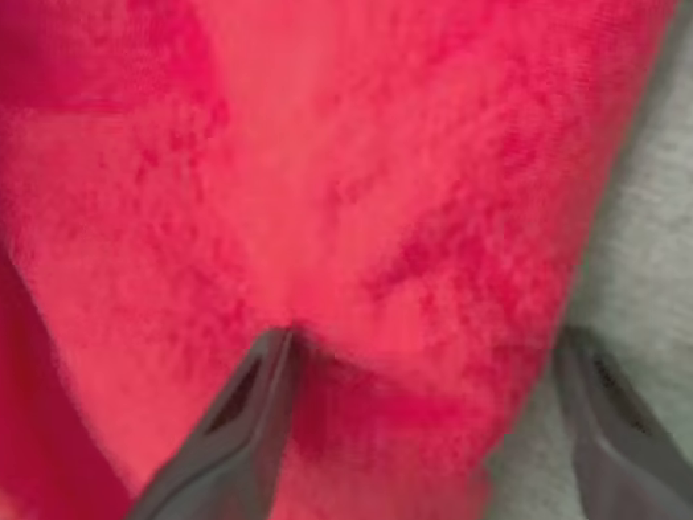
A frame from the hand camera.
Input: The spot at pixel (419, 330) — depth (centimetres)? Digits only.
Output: 9.9
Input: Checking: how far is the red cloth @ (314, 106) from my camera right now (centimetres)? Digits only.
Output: 10.7
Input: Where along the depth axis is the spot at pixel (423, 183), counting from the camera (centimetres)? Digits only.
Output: 9.6
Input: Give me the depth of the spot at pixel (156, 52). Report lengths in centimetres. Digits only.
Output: 13.1
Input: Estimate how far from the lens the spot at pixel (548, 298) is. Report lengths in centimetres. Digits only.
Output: 9.3
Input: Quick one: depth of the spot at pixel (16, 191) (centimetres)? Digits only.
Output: 15.5
